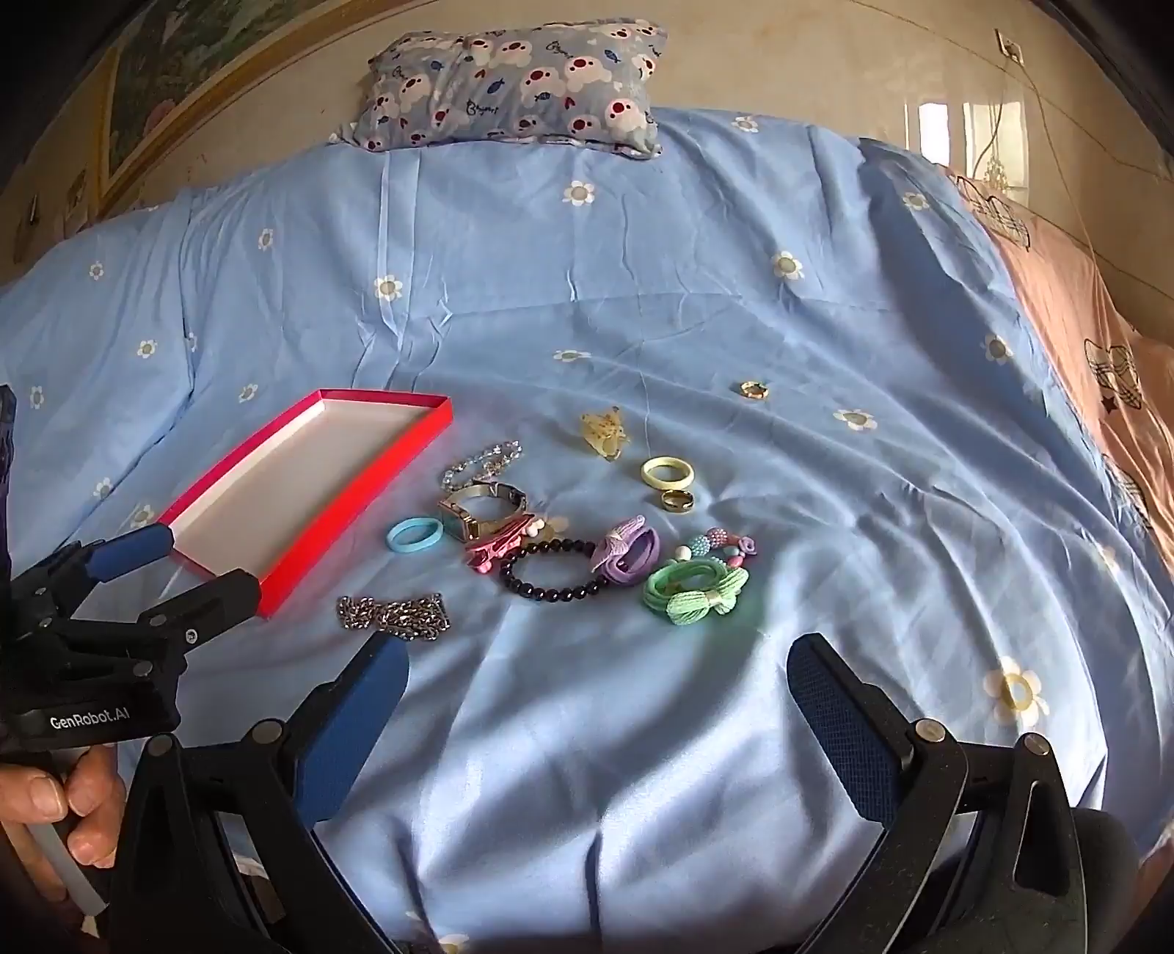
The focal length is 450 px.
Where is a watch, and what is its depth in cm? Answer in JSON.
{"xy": [458, 521], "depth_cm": 29.4}
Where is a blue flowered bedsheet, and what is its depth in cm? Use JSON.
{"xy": [593, 773], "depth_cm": 15.8}
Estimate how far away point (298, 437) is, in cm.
43.7
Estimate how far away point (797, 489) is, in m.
0.303
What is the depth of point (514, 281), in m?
0.593
